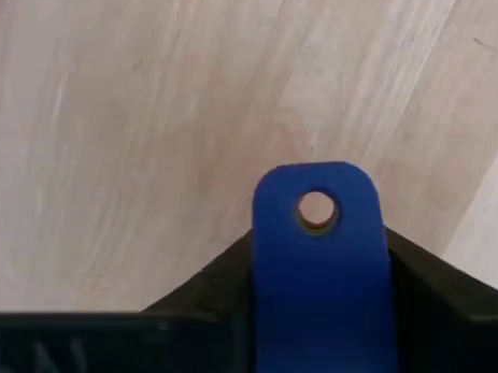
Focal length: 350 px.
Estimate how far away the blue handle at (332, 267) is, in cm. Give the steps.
Physical span ~ 3.0 cm
Edges: (253, 270), (389, 266)
Span in pixels = sqrt((389 - 253)**2 + (270 - 266)**2) = 136 px
Distance from the camera = focal length * physical span / span in pixels = 350 * 3.0 / 136 = 7.7 cm
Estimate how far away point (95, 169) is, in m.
0.123
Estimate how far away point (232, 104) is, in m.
0.123
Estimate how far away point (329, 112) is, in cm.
12.9
